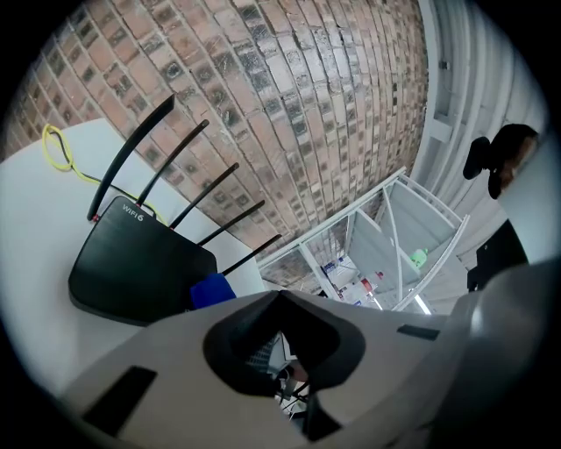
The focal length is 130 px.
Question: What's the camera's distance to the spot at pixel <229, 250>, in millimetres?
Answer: Roughly 513 millimetres.

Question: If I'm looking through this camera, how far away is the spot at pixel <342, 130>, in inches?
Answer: Looks like 18.2 inches.

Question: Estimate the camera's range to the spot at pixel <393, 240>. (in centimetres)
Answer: Estimated at 62.0 centimetres.

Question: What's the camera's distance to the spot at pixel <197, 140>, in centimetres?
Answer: That's 31.1 centimetres.

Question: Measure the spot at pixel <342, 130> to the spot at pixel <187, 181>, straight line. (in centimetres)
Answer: Roughly 63.2 centimetres in a straight line.

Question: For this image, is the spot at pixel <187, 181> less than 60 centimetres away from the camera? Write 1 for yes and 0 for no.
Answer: 1

